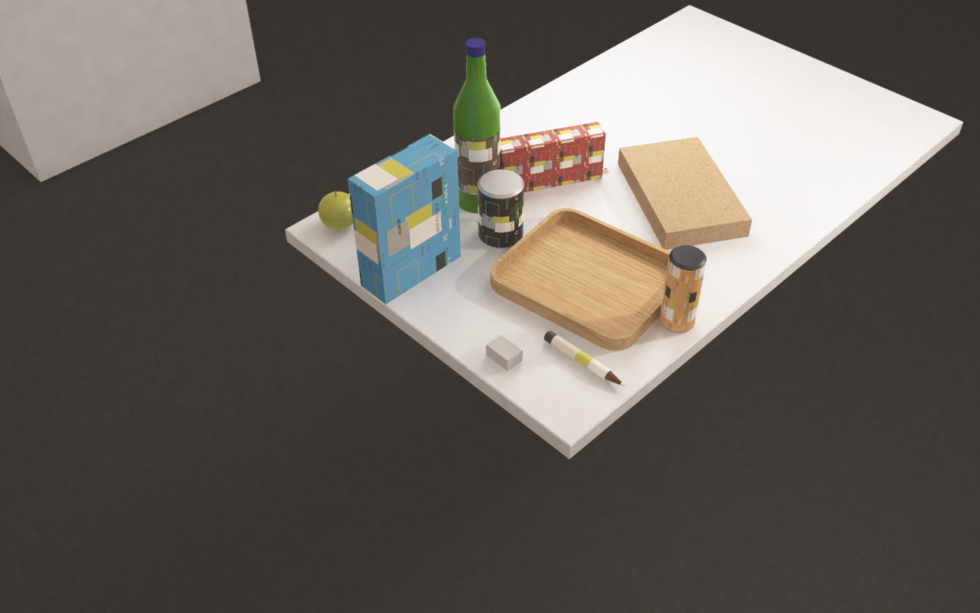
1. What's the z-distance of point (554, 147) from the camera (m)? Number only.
1.73
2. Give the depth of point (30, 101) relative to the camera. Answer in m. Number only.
2.74
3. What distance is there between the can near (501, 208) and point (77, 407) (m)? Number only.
1.22
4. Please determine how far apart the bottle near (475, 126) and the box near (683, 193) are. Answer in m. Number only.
0.37
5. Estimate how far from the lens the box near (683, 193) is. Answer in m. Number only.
1.72
